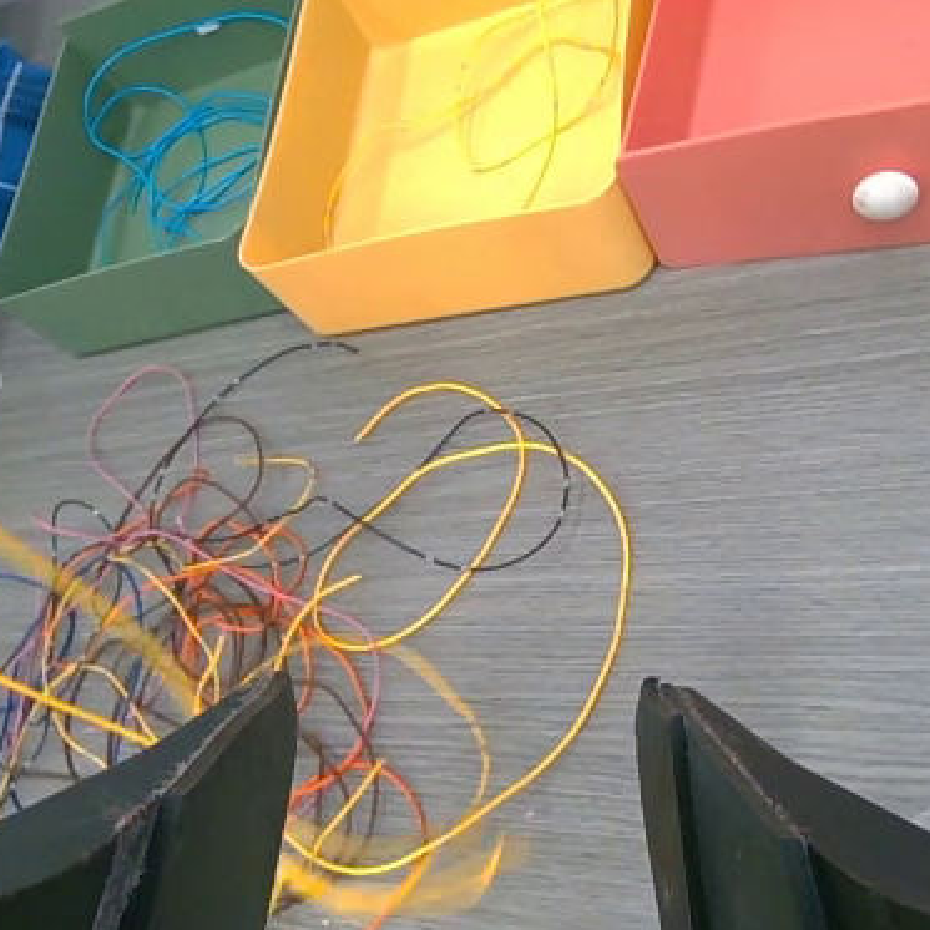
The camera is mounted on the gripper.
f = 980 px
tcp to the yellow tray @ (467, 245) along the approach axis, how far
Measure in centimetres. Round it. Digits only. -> 28
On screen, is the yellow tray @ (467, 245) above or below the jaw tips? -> Above.
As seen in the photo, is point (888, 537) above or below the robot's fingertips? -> Above.
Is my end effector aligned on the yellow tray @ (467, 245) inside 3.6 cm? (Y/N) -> N.
